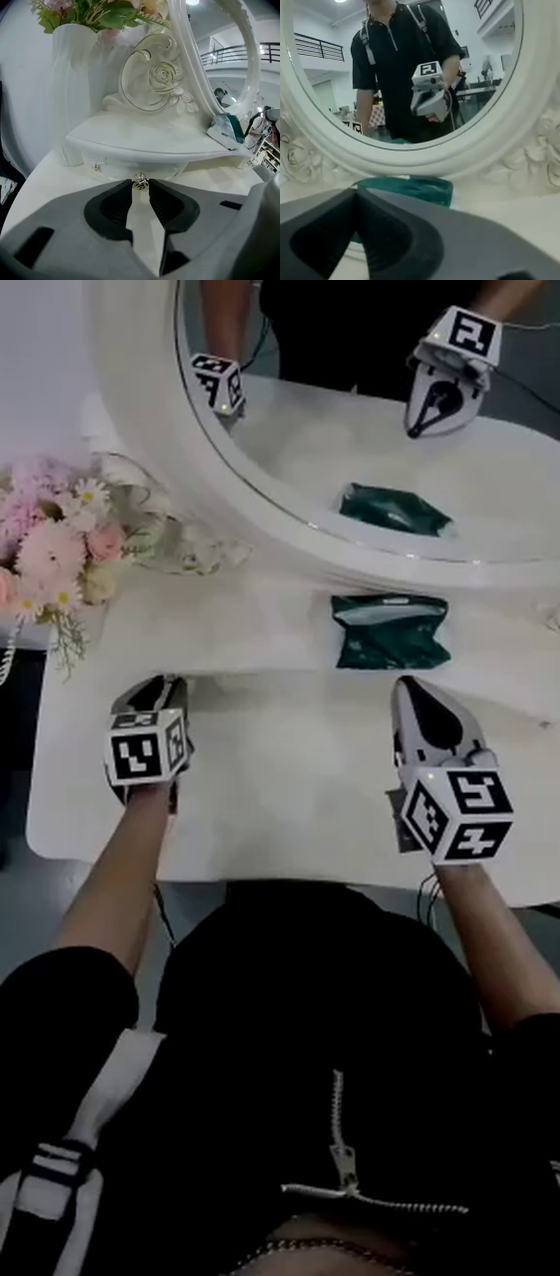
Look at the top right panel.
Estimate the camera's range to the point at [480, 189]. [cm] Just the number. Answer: 26
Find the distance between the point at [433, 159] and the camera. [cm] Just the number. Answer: 23
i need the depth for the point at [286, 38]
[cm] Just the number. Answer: 20
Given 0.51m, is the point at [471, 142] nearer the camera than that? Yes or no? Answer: Yes
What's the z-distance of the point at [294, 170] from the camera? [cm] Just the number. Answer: 29
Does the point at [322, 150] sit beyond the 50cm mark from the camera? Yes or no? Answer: No
